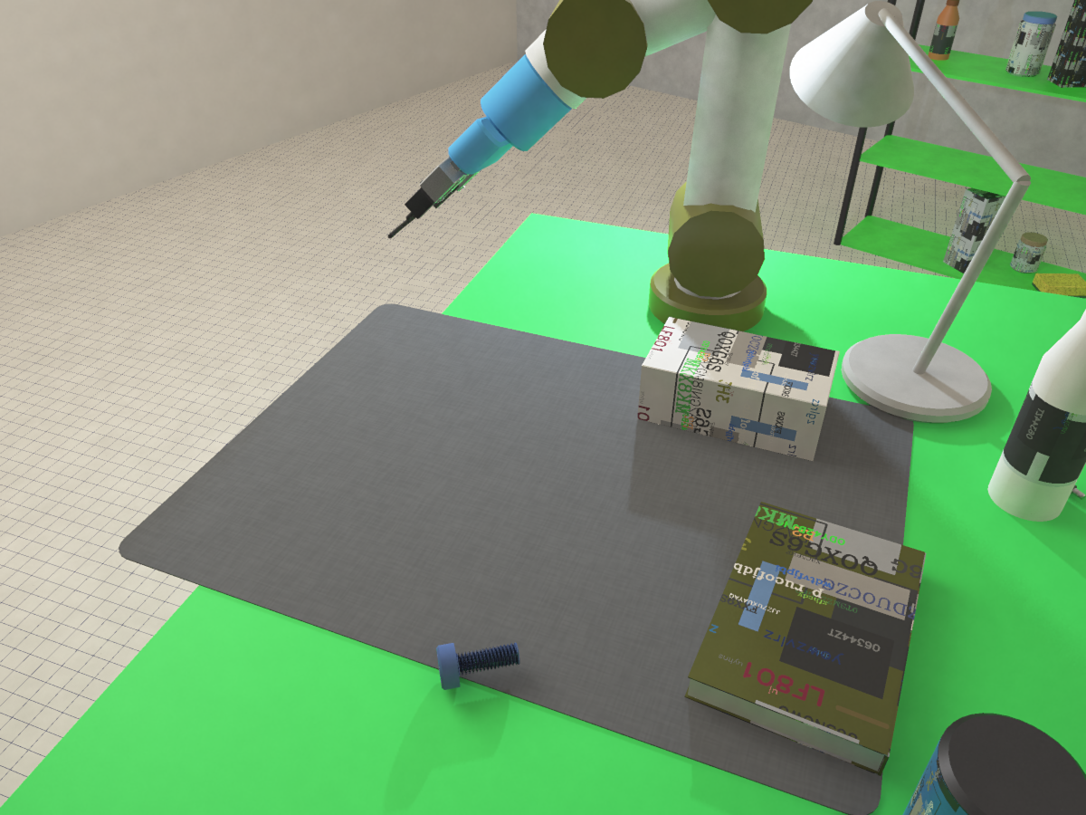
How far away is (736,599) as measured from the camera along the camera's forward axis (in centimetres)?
63.6

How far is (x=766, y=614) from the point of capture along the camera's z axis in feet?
2.048

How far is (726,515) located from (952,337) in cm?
42.1

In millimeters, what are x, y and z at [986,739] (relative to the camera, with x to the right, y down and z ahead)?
(234, 175, 451)

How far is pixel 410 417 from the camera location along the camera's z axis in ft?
2.792

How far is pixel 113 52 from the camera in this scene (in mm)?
2648

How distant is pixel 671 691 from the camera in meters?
0.599

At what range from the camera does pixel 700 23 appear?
82.3 cm

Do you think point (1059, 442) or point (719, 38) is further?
point (719, 38)

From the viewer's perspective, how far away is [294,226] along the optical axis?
2645 millimetres

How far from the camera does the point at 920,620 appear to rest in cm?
65.0

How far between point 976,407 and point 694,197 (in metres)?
0.354

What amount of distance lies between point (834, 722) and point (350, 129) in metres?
3.223

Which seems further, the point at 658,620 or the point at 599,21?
the point at 599,21

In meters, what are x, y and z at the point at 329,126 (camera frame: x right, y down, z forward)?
(-0.842, -1.110, 3.376)

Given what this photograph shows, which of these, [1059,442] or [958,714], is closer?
[958,714]

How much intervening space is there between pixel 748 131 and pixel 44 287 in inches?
85.14
